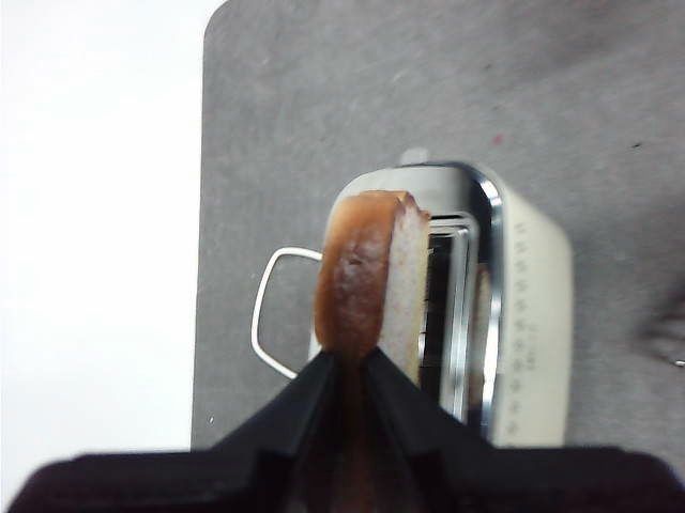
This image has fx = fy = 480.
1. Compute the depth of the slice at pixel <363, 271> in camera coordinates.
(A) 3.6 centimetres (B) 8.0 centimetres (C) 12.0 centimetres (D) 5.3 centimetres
C
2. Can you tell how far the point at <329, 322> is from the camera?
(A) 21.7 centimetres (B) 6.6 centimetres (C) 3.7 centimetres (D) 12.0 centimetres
D
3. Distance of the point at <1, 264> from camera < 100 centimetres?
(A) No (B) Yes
B
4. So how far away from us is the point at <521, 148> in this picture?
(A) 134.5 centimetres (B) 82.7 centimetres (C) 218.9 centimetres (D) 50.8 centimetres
D
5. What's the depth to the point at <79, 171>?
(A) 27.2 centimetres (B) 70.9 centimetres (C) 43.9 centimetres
B
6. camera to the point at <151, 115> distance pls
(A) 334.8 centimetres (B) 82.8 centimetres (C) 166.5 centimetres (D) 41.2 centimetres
B
